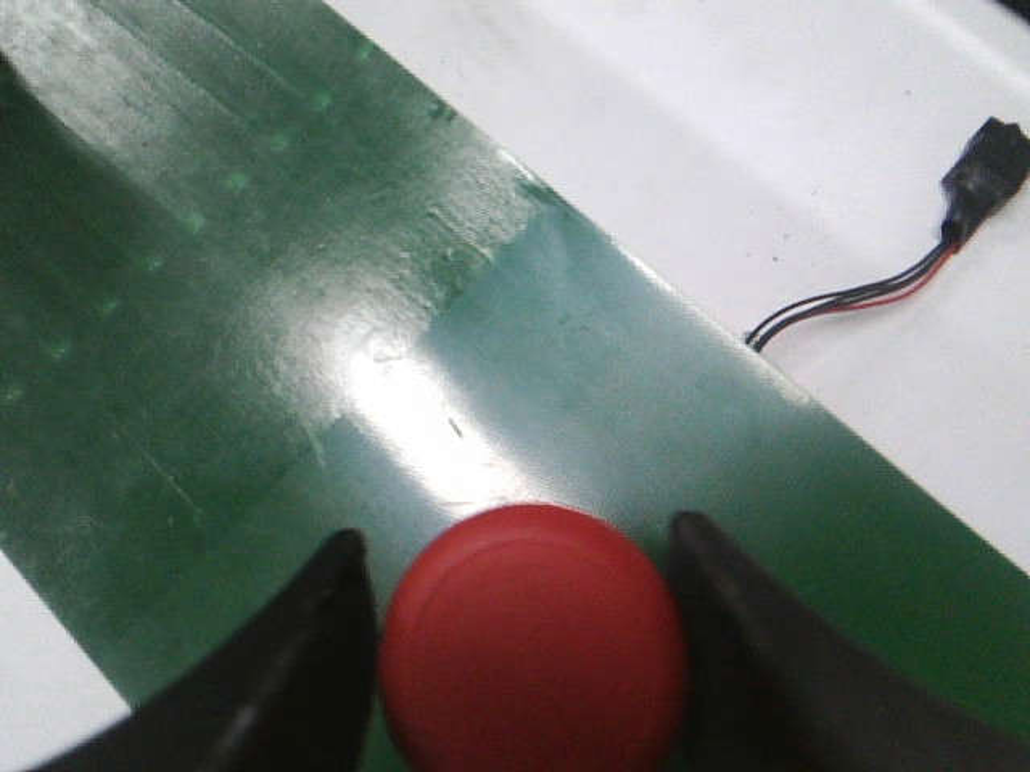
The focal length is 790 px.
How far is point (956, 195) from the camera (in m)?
0.25
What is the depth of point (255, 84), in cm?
20.1
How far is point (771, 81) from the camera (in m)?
0.27
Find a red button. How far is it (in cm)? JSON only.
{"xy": [535, 650], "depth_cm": 10.0}
